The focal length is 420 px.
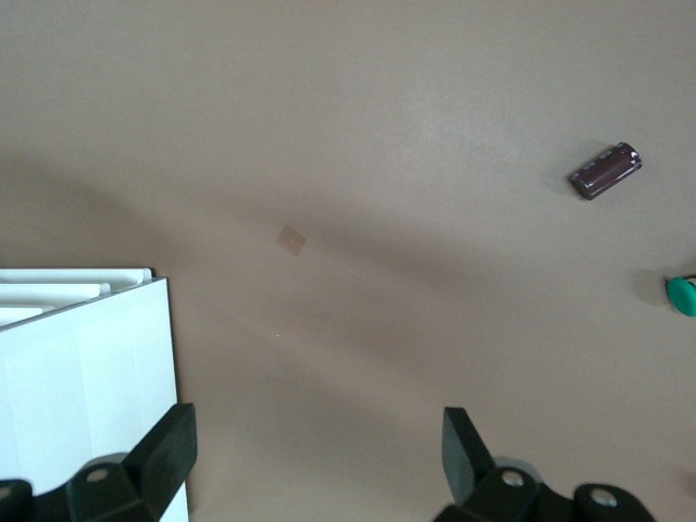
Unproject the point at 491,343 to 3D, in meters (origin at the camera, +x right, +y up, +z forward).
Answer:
(0.151, -0.086, 0.452)

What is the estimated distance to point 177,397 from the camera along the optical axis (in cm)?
54.0

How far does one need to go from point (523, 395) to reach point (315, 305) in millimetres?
249

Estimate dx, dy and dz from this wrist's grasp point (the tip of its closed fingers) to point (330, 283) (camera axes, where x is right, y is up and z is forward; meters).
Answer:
(-0.012, 0.037, 0.309)

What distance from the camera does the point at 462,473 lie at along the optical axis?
4.75 inches

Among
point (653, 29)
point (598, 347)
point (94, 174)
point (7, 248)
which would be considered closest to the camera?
point (653, 29)

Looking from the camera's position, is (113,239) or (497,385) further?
(113,239)

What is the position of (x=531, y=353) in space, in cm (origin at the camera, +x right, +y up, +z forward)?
(19.2, -9.7, 44.6)

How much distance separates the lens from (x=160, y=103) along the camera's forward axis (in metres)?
0.469

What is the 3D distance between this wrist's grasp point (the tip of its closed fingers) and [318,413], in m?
0.365

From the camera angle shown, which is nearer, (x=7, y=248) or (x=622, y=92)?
(x=622, y=92)

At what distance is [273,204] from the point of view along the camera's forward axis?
0.467 m

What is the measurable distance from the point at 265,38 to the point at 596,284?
0.422 meters

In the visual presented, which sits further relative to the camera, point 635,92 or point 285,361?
point 285,361

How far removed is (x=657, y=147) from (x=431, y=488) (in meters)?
0.436

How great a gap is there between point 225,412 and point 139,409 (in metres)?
0.107

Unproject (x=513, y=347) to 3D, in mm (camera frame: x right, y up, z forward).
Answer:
(174, -91, 448)

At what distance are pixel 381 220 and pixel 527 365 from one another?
0.728ft

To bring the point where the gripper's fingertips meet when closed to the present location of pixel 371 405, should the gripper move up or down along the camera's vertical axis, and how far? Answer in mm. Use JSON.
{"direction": "down", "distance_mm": 107}

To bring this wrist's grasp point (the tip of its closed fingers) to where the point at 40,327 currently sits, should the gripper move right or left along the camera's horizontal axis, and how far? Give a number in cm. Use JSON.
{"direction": "left", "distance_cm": 24.0}

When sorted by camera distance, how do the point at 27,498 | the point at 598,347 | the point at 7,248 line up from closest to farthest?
the point at 27,498 < the point at 598,347 < the point at 7,248

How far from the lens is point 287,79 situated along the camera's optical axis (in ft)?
1.438

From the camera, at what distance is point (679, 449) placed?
0.437 m

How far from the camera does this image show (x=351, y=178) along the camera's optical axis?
17.55 inches

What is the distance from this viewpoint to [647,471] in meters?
0.447

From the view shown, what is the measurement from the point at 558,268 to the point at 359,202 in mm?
214

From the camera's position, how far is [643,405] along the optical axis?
1.427 feet
